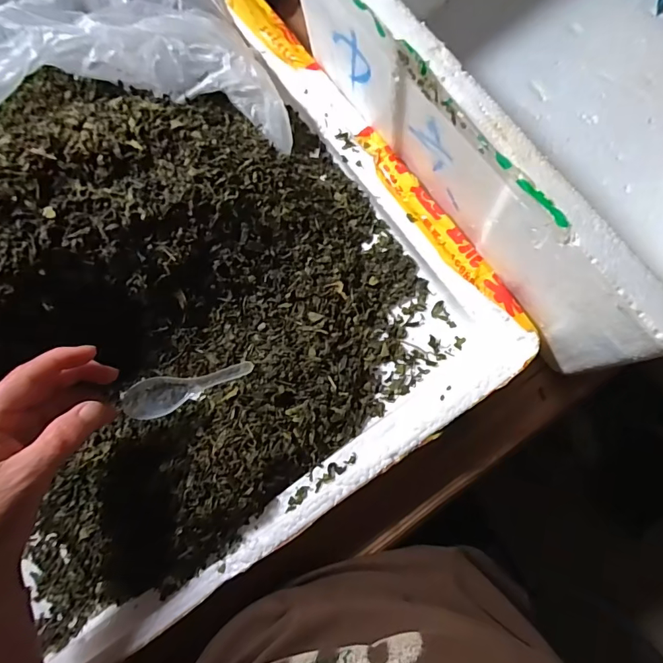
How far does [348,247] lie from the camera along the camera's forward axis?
15.52 inches

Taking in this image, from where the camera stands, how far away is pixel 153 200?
345 mm

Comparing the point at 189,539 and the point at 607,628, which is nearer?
the point at 189,539

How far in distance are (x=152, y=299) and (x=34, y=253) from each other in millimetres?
84

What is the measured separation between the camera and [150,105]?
1.242 feet

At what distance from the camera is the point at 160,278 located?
1.200 feet

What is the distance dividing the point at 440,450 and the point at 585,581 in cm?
48.9

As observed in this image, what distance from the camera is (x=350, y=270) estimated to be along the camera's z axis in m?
0.393

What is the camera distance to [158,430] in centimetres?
38.5

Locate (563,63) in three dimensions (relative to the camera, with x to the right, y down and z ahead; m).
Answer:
(0.209, -0.241, 0.416)

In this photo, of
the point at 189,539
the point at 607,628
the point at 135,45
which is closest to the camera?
the point at 189,539

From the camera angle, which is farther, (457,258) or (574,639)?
(574,639)

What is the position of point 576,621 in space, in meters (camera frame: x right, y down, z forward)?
(0.370, 0.439, 0.653)

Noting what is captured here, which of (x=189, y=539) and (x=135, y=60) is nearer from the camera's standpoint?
(x=189, y=539)

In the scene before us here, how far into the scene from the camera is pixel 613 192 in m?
0.389

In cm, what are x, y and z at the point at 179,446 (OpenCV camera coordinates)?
(-12.2, 9.2, 36.3)

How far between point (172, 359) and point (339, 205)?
20.1 centimetres

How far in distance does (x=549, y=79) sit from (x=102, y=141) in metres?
0.383

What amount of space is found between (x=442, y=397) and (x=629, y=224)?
220 millimetres

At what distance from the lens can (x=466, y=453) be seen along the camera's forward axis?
1.298ft

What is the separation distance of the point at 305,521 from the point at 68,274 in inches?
9.94

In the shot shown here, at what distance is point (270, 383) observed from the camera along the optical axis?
368 millimetres

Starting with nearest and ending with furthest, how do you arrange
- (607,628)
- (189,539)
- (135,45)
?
(189,539) → (135,45) → (607,628)
